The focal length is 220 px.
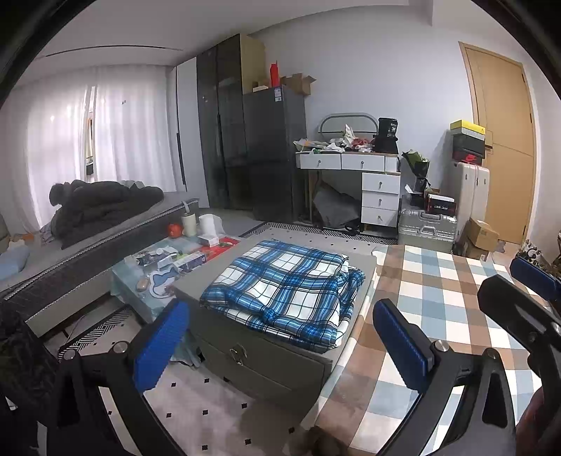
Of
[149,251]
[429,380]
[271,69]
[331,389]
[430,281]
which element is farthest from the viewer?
[271,69]

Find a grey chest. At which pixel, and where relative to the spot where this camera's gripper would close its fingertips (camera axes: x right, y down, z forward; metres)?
(266,361), offset (-0.030, 0.206, 0.249)

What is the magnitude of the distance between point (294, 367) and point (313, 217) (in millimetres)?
1851

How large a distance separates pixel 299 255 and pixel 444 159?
2065 mm

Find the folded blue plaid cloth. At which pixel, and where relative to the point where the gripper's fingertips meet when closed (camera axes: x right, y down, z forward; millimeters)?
(284,291), offset (5, 60, 262)

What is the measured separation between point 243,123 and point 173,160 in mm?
1335

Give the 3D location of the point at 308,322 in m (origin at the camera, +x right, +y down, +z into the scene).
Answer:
(0.041, 0.131, 0.322)

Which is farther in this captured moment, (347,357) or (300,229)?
(300,229)

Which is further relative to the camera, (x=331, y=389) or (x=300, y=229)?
(x=300, y=229)

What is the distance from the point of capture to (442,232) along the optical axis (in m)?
1.253

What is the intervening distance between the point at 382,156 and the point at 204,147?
2076 mm

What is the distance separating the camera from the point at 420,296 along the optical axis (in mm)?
425

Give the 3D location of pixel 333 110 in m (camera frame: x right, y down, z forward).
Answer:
(0.553, -1.372, 1.946)

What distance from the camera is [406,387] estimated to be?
0.769 feet

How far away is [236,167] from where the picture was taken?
91.54 inches

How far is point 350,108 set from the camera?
1.850 meters

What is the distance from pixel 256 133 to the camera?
77.21 inches

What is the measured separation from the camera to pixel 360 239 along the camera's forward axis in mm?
1718

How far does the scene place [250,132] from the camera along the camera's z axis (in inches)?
78.36
